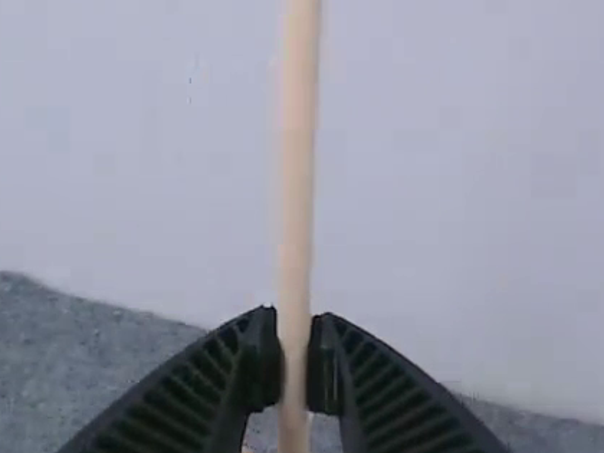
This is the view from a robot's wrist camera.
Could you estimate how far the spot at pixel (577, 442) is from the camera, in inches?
16.6 in

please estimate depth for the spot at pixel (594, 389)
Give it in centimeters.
43.0 cm

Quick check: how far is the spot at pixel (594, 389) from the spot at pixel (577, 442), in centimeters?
3.7 cm

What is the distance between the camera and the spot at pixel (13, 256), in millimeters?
505 mm

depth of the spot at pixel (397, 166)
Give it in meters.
0.381 m

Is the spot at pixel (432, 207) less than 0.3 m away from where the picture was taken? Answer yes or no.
no

